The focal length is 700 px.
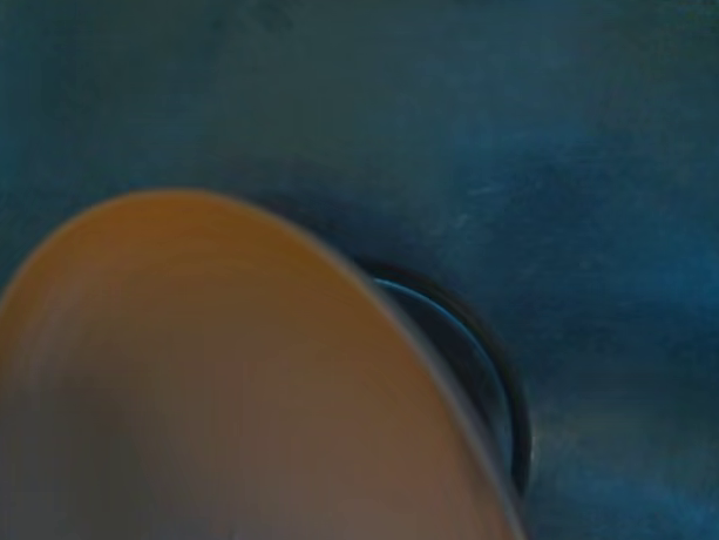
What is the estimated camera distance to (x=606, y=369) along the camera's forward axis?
0.217m

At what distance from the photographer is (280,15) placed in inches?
8.77

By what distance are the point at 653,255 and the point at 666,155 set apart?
3.0 centimetres

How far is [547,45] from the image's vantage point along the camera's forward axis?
0.211 meters

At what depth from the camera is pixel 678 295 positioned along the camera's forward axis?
212 millimetres

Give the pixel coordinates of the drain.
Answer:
[496, 385]

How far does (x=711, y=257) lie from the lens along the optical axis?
0.209m

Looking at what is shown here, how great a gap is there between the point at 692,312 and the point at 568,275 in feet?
0.124

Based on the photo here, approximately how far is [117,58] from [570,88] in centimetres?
14.5

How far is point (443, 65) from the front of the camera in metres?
0.216

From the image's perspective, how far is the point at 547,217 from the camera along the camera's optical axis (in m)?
0.216

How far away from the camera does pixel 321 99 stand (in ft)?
0.733

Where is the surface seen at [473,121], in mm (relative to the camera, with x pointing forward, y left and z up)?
(217, -35, 46)

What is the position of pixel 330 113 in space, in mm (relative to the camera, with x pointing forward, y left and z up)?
(223, 9, 50)

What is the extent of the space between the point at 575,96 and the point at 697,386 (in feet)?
0.311
